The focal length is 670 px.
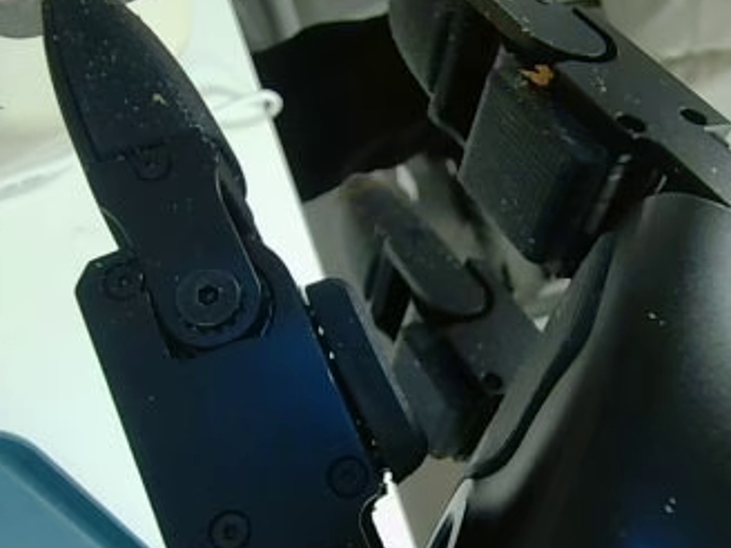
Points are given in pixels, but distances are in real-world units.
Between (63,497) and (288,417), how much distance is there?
26.3 centimetres

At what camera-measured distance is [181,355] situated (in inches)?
3.07

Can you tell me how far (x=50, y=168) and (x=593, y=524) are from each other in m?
0.35

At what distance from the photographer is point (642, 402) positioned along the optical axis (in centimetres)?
5.7

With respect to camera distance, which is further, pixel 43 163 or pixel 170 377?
pixel 43 163

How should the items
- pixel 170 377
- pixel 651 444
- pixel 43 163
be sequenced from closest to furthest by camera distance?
pixel 651 444
pixel 170 377
pixel 43 163

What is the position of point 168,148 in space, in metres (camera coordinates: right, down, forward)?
(-0.024, -0.015, 0.089)

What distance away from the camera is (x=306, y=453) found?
73mm

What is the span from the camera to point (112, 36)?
3.85 inches

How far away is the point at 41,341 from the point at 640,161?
0.30 metres

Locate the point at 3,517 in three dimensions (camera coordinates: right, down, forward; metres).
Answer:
(-0.142, 0.097, 0.272)

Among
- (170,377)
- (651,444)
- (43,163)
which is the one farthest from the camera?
(43,163)

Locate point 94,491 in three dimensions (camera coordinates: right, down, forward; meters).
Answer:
(-0.124, 0.101, 0.315)

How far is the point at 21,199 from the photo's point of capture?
1.093 ft

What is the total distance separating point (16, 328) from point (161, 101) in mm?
255

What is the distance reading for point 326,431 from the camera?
0.07m

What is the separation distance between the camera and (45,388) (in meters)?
0.31

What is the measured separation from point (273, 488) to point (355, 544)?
0.035ft

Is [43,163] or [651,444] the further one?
[43,163]

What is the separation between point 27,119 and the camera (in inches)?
5.73

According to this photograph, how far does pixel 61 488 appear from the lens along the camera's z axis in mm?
292
